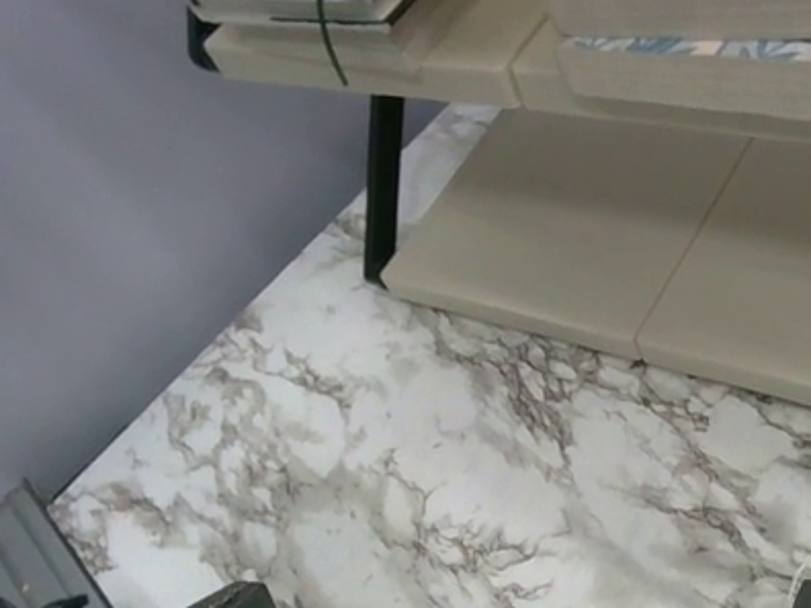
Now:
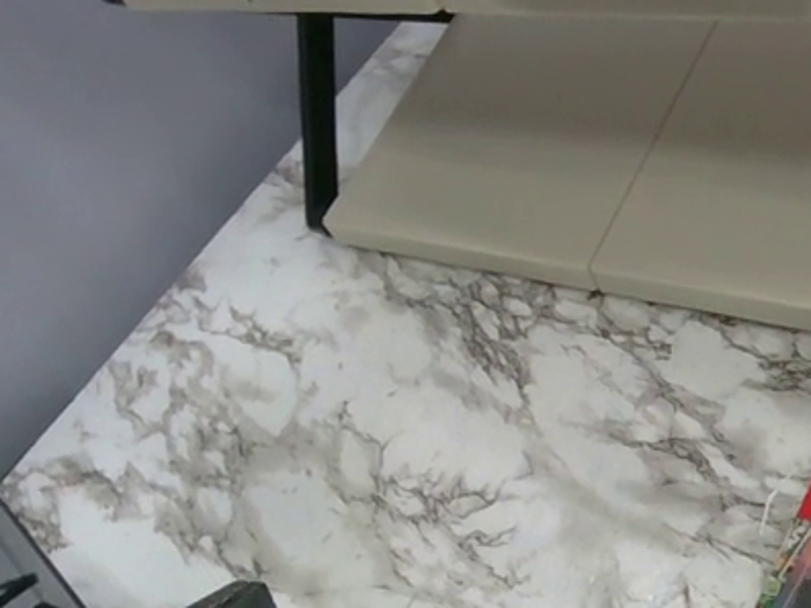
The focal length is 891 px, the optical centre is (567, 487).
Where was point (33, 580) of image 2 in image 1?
[83, 602]
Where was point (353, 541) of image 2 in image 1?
[392, 585]
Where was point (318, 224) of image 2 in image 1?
[375, 276]
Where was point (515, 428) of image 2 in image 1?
[554, 487]
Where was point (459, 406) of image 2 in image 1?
[502, 461]
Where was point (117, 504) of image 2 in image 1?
[165, 532]
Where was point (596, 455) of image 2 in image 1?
[632, 518]
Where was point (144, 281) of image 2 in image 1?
[201, 320]
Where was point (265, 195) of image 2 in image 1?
[324, 245]
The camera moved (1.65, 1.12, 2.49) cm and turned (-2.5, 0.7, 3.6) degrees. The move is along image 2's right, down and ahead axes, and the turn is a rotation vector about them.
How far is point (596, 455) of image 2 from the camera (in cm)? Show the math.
Match in image 1: (632, 518)
Lens distortion: small
Corrected for the turn = (632, 518) rotated by (2.5, -0.7, -3.6) degrees = (622, 475)
Shift in x = 622 - 596 = 26 px
Pixels from centre = 622 - 567 = 55 px
Depth = (focal length * move right - pixels from centre * move ahead) / shift = (891 * 1.65 - 55 * 2.49) / 26 = (1470.15 - 136.95) / 26 = 1333.2 / 26 = 51.3 cm
